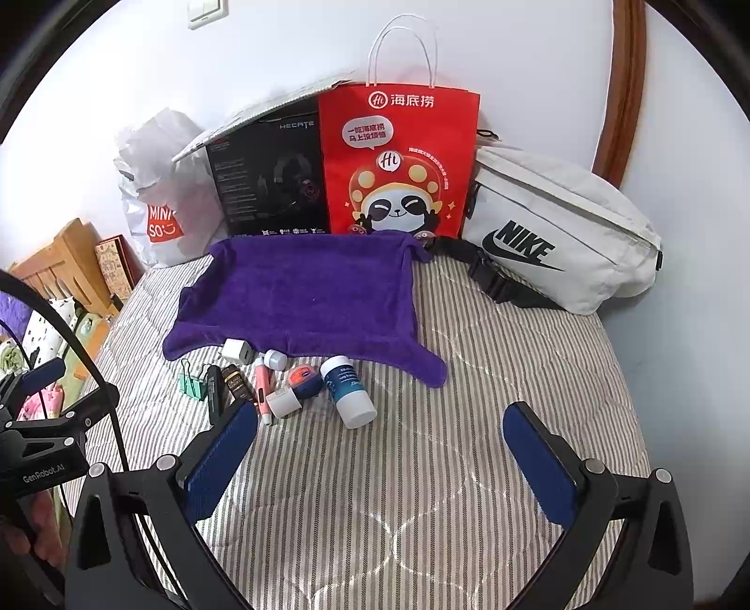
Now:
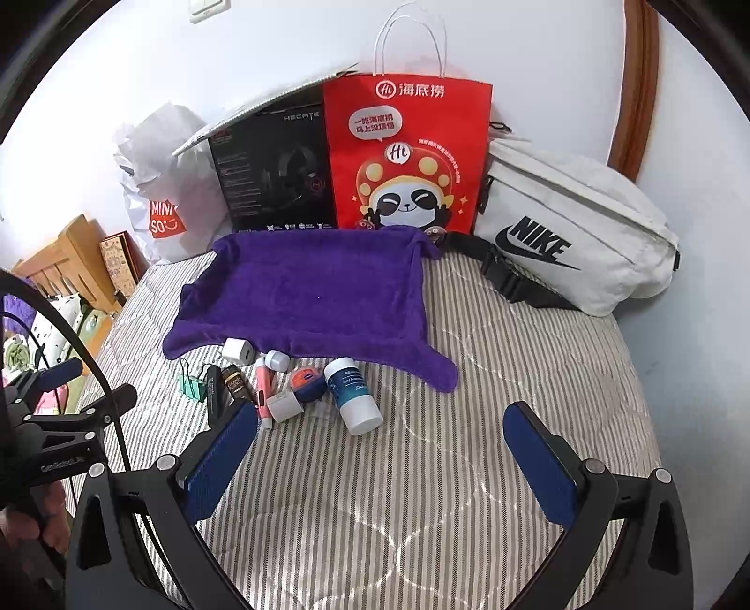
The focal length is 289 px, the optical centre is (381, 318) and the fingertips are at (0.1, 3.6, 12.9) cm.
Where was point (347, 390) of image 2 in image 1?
[342, 387]
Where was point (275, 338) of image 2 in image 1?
[273, 338]
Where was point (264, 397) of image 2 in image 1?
[264, 394]
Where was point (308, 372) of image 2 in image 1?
[305, 370]
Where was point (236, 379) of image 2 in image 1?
[235, 378]
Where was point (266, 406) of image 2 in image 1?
[265, 402]
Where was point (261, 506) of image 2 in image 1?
[262, 498]
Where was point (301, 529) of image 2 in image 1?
[301, 519]
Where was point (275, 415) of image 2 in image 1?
[275, 411]
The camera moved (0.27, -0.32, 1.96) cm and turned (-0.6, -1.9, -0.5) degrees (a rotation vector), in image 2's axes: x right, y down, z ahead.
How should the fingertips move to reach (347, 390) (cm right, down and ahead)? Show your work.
In image 1: (342, 387)
Lens distortion: small
Corrected for the turn = (342, 387) rotated by (0.6, 1.9, 0.5) degrees = (351, 383)
Shift in y = 383 - 390 = -7 px, too small to triangulate
Estimated depth ~ 27.1 cm
Right of the camera ~ -3.3 cm
Down from the camera ~ 6.9 cm
From the fingertips = (right, down, depth) - fingertips = (-3.3, 6.9, 27.1) - (0.1, 3.6, 12.9) = (-3.4, 3.3, 14.2) cm
Between the fingers? no
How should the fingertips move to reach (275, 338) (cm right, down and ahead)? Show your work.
In image 1: (273, 338)
Lens distortion: too large to triangulate
Estimated depth ~ 31.4 cm
Right of the camera ~ -12.0 cm
Down from the camera ~ 2.2 cm
From the fingertips = (right, down, depth) - fingertips = (-12.0, 2.2, 31.4) - (0.1, 3.6, 12.9) = (-12.1, -1.4, 18.5) cm
Between the fingers? no
